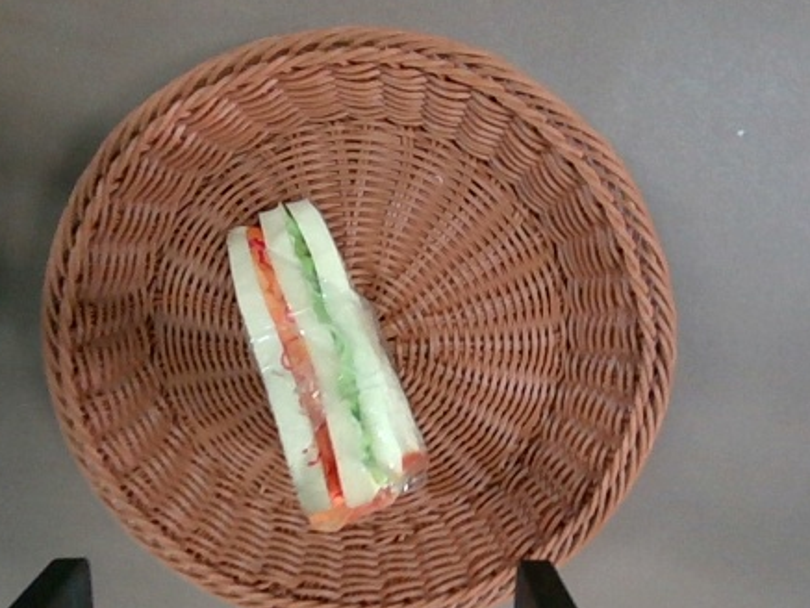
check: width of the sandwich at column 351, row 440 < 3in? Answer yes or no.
yes
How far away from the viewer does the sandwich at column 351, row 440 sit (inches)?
11in
